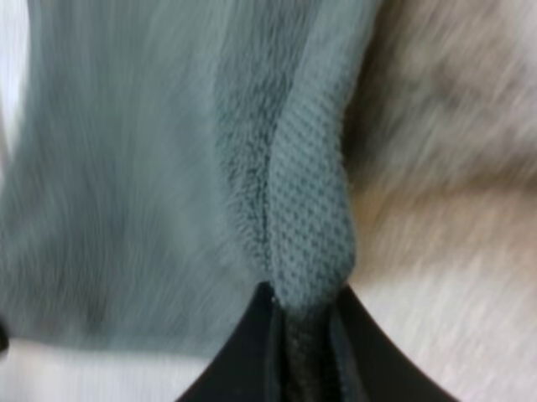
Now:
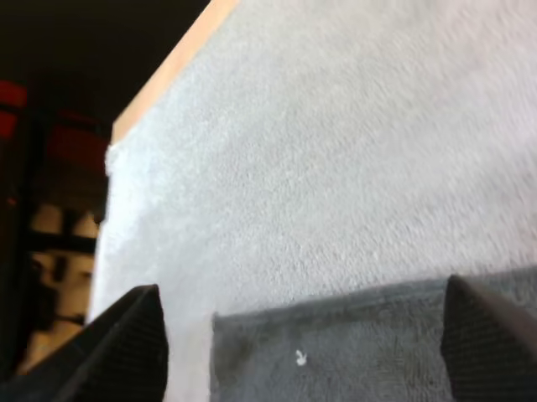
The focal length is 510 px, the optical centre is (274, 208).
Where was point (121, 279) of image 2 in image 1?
out of view
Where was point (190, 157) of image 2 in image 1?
out of view
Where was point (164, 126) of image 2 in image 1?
out of view
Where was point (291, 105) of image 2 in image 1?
out of view
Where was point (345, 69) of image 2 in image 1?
out of view
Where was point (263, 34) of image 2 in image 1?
out of view
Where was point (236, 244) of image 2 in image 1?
out of view
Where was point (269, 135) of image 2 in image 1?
out of view
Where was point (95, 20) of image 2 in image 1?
out of view
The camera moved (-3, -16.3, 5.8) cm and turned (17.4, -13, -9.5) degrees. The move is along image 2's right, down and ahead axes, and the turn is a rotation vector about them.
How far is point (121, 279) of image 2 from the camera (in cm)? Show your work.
Match in image 1: out of view, so can't triangulate
Estimated depth ≈ 51.7 cm
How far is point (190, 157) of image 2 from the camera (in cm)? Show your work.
Match in image 1: out of view, so can't triangulate
Estimated depth ≈ 42.7 cm
